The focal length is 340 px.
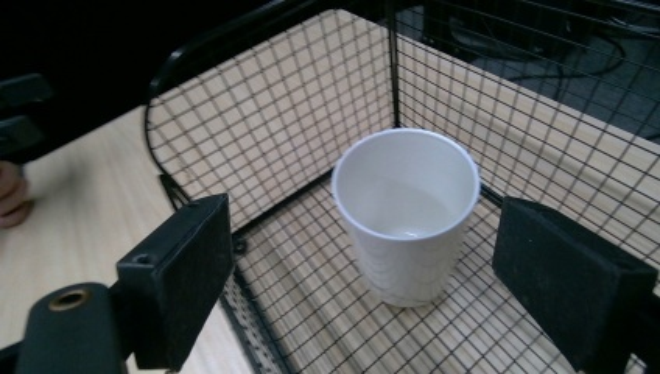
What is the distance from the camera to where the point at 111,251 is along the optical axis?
320mm

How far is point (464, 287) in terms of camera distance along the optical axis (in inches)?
9.33

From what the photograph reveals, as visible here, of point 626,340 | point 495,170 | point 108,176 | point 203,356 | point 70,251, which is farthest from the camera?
point 108,176

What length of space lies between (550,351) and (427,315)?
74mm

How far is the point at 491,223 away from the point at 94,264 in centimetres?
35.4

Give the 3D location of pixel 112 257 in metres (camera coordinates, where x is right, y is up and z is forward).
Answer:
(-0.203, -0.067, 0.316)

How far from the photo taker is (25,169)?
42.9 centimetres

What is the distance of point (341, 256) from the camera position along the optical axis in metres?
0.271

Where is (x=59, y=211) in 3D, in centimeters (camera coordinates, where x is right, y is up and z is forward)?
(-29.7, -2.7, 37.0)

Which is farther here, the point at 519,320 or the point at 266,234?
the point at 266,234

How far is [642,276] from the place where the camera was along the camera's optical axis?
2.28 inches

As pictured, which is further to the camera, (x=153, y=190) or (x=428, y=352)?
(x=153, y=190)

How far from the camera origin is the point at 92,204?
1.201ft

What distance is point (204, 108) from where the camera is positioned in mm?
445

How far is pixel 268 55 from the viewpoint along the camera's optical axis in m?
0.506

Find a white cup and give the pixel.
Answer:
(405,217)

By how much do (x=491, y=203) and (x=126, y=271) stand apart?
27.5 cm

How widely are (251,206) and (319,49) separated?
0.277m
